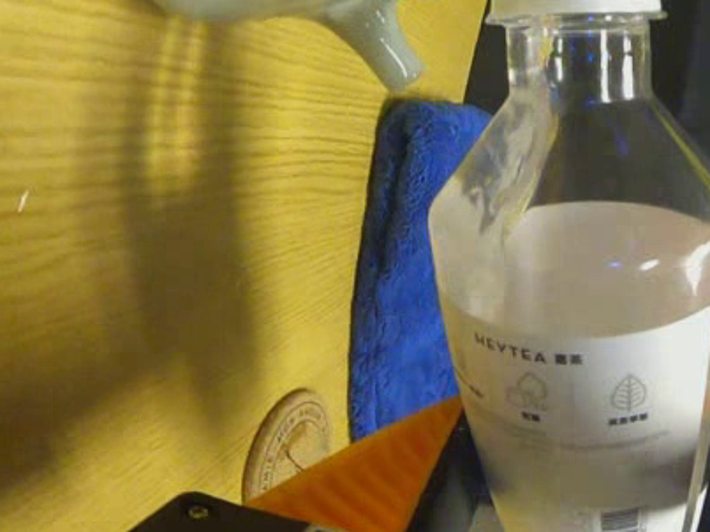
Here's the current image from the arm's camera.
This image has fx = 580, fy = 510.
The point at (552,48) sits 8.0 cm from the camera.
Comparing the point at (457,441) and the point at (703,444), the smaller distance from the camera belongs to the point at (703,444).
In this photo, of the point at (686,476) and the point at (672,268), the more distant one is the point at (686,476).
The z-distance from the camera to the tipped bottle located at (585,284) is 8.0 cm.
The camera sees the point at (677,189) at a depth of 7.8 cm.
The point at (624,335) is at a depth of 7.9 cm.
